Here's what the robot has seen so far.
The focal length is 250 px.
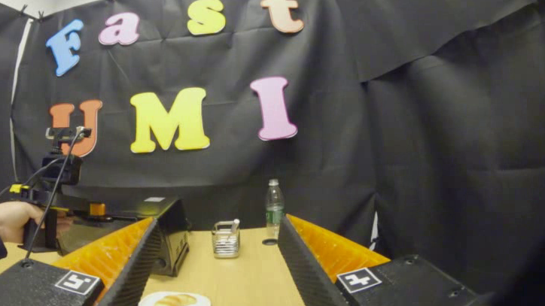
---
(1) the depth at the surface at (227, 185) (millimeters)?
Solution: 979
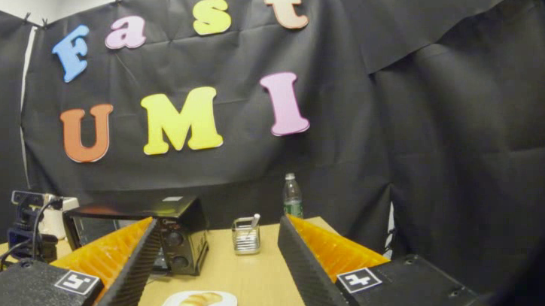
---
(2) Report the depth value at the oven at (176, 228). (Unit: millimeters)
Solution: 477
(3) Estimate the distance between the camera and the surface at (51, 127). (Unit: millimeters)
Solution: 867
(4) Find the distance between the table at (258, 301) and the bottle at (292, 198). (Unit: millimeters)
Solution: 430
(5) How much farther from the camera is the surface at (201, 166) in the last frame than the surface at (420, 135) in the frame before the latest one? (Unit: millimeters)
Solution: 215
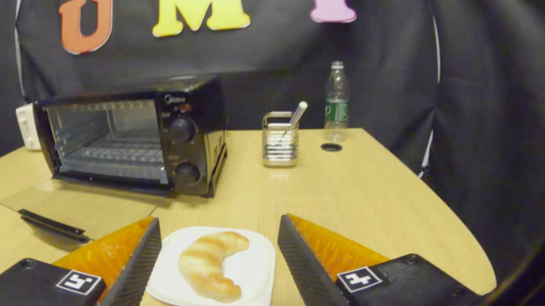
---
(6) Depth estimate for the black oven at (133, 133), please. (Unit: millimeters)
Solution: 519
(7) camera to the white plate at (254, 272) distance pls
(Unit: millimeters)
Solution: 237
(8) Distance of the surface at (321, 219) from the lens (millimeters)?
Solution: 348
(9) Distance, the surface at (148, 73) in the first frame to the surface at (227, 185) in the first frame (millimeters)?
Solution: 685
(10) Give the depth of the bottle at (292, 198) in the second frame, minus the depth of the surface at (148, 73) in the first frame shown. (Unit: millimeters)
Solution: -153
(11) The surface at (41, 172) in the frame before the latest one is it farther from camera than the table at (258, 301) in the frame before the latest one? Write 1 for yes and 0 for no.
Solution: 1
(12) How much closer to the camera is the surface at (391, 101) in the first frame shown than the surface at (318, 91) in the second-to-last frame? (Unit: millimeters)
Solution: 154
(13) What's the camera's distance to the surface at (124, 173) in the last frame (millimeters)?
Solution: 371
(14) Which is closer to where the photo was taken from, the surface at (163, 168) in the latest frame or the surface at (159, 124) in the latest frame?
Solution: surface at (159, 124) in the latest frame
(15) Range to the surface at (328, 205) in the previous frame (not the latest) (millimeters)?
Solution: 1024
